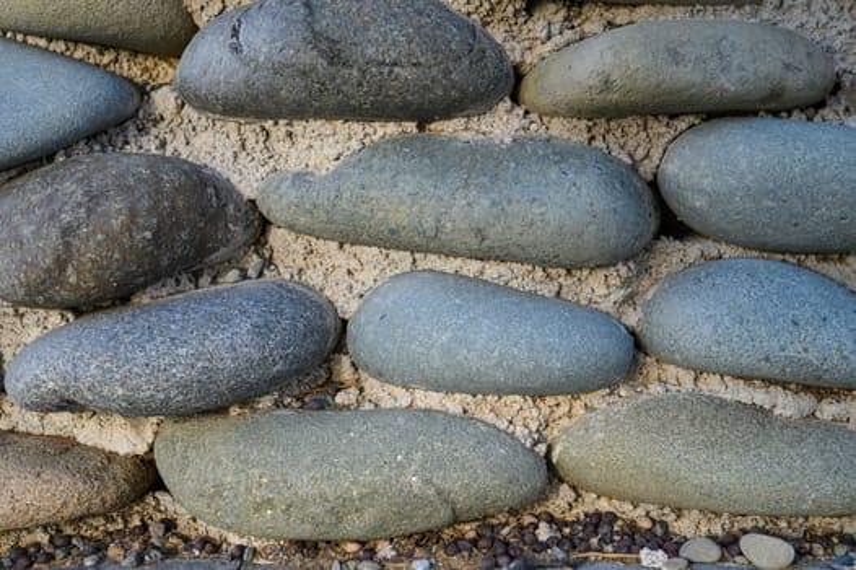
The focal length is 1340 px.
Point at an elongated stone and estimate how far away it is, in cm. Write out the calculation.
Pixel: (472, 201)
Edges: (257, 191), (655, 207)
Apparent span = √((655 - 257)² + (207 - 191)²) = 398 px
Actual span ≈ 23.0 cm
Distance from the camera = focal length × actual span / apparent span = 1340 × 23.0 / 398 = 77.4 cm
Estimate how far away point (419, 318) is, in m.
0.78
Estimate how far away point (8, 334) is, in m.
0.83
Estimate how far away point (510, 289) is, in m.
0.79
